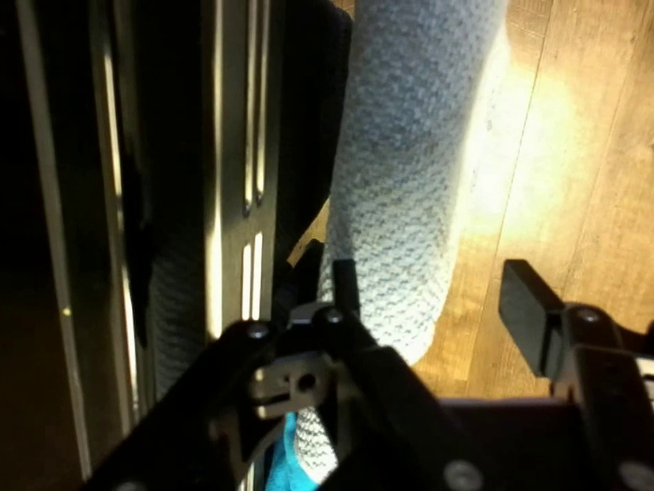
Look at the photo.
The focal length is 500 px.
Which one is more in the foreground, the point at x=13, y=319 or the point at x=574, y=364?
Measured from the camera, the closer of the point at x=13, y=319 and the point at x=574, y=364 is the point at x=574, y=364.
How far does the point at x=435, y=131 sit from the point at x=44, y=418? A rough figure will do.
The real-world distance between the point at x=44, y=418 and the point at x=435, y=131 is approximately 14 centimeters.
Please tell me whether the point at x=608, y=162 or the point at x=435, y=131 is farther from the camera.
Checking the point at x=608, y=162 against the point at x=435, y=131, the farther from the camera turns out to be the point at x=608, y=162.
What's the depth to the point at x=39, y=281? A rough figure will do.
The point at x=39, y=281 appears at a camera distance of 12 centimeters.
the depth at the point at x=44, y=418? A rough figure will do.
The distance from the camera to the point at x=44, y=418 is 14 centimeters.
